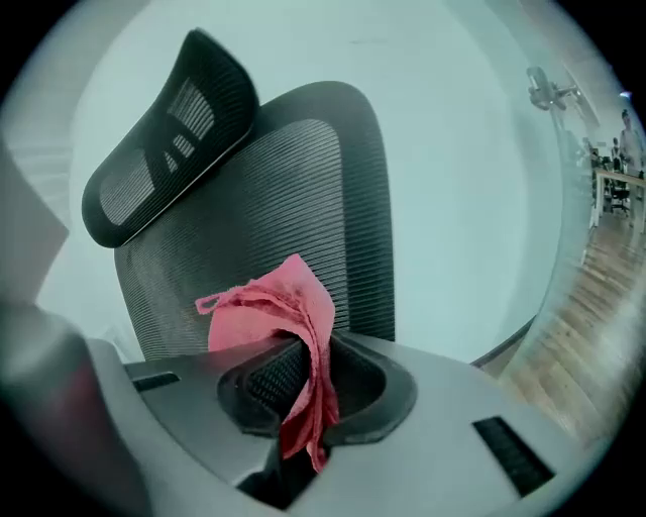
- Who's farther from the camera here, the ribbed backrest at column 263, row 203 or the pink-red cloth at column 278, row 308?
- The ribbed backrest, it's more distant.
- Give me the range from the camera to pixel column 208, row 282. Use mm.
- It's roughly 158 mm from the lens.
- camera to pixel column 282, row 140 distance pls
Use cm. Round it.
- Depth: 13 cm.
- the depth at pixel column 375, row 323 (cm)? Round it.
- Maybe 13 cm.
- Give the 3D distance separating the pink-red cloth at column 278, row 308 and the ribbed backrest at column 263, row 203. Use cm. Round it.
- 10 cm or so.
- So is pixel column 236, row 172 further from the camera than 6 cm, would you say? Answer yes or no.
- Yes.
